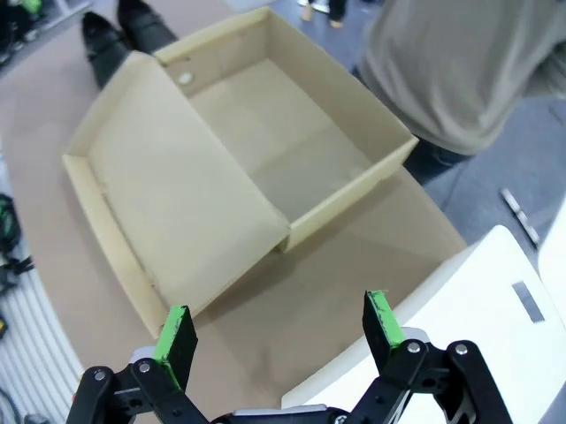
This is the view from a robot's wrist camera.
[INFO] the point at [203, 154] depth: 0.364 meters
[INFO] d(the point at [253, 18], the point at [192, 170]): 0.286 meters
[INFO] straight-line distance the point at [203, 154] to the point at [329, 45]: 1.893 meters
[INFO] camera-to-point at [192, 170] distance: 0.372 meters
[INFO] distance camera to the point at [453, 34]: 0.413 meters
[INFO] nearest pick (the point at [309, 105], the point at [329, 45]): the point at [309, 105]
[INFO] measured depth of the point at [32, 200]: 0.442 meters
